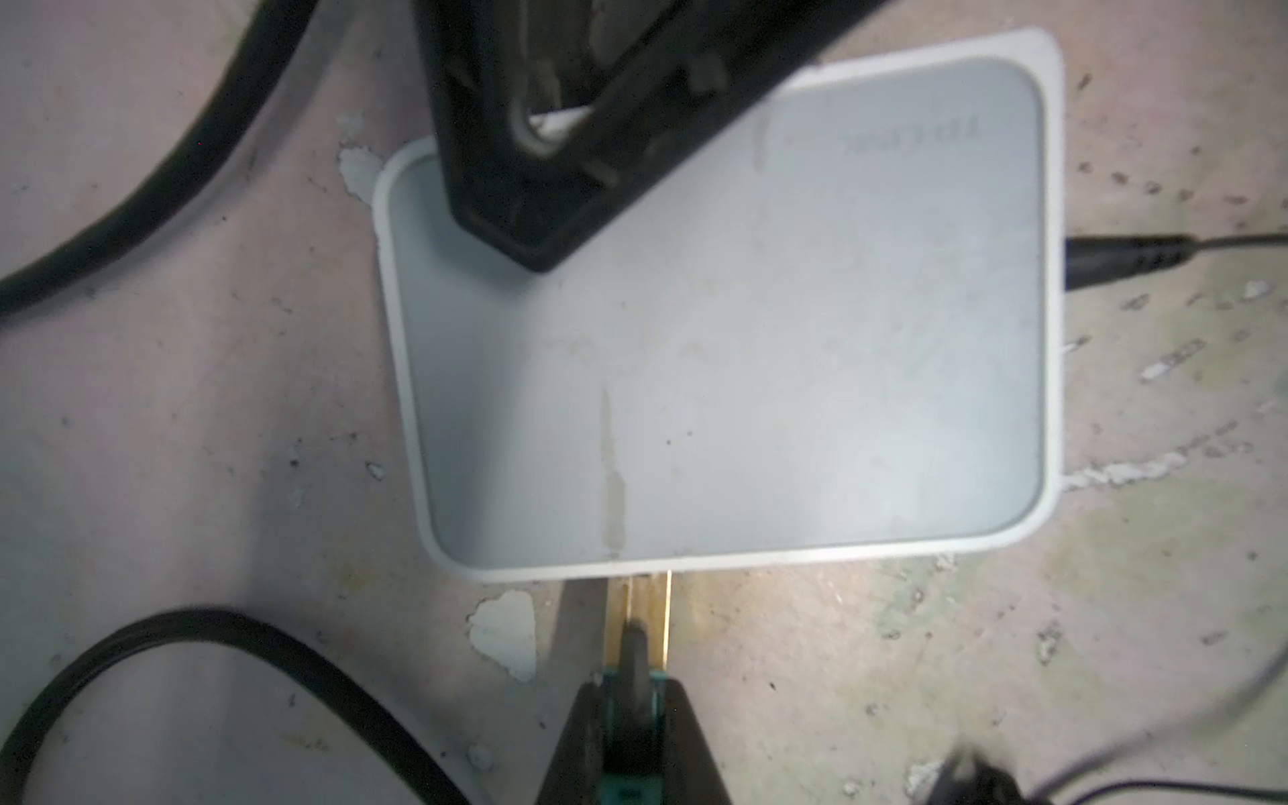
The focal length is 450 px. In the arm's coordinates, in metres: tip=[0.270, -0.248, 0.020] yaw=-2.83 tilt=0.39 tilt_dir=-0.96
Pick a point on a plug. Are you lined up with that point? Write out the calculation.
Plug: at (636, 604)
Where the gripper would land: (623, 699)
Offset right in the image ≈ 0.003 m
Offset up in the image ≈ 0.020 m
Image right, in the arm's axes = (cos(yaw), sin(yaw)) = (cos(-2.83), sin(-2.83)) = (-0.952, -0.307)
Image up, in the arm's axes = (-sin(yaw), cos(yaw)) = (0.307, -0.952)
Move = offset right × image right + offset up × image up = 0.003 × (-0.952, -0.307) + 0.020 × (0.307, -0.952) = (0.003, -0.020) m
Target = tip + move = (0.270, -0.248) + (0.003, -0.020) = (0.273, -0.268) m
Distance to move = √(0.003² + (-0.020)²) = 0.02022 m
Lined up (within 0.02 m)? 0.02022 ≥ 0.02, so no
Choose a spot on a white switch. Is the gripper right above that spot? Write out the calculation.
White switch: at (732, 312)
Where the gripper would land: (623, 699)
Offset right in the image ≈ 0.021 m
Offset up in the image ≈ 0.072 m
Image right, in the arm's axes = (cos(yaw), sin(yaw)) = (cos(-2.83), sin(-2.83)) = (-0.952, -0.307)
Image up, in the arm's axes = (-sin(yaw), cos(yaw)) = (0.307, -0.952)
Move = offset right × image right + offset up × image up = 0.021 × (-0.952, -0.307) + 0.072 × (0.307, -0.952) = (0.002, -0.075) m
Target = tip + move = (0.270, -0.248) + (0.002, -0.075) = (0.272, -0.323) m
Distance to move = √(0.002² + (-0.075)²) = 0.075 m
Lined up (within 0.02 m)? 0.075 ≥ 0.02, so no
